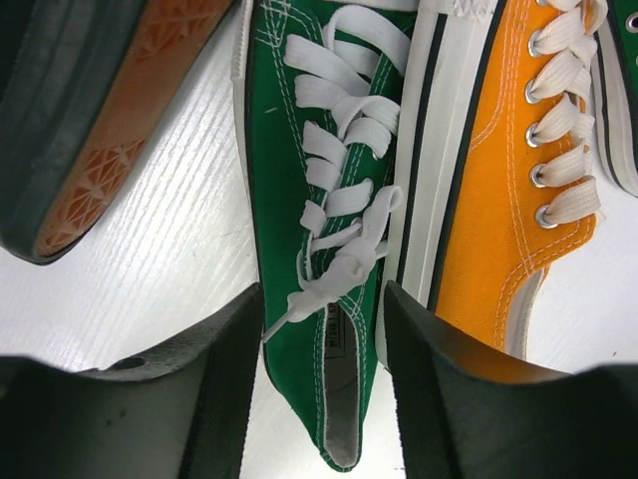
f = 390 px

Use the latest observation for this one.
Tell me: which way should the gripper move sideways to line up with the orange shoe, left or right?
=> Right.
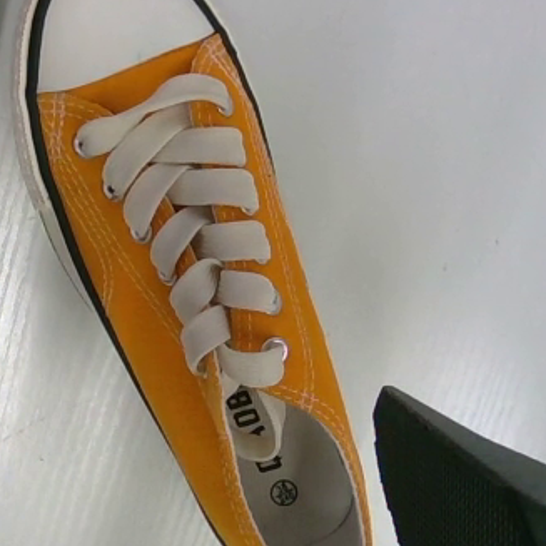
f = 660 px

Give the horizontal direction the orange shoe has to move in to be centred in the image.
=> Right.
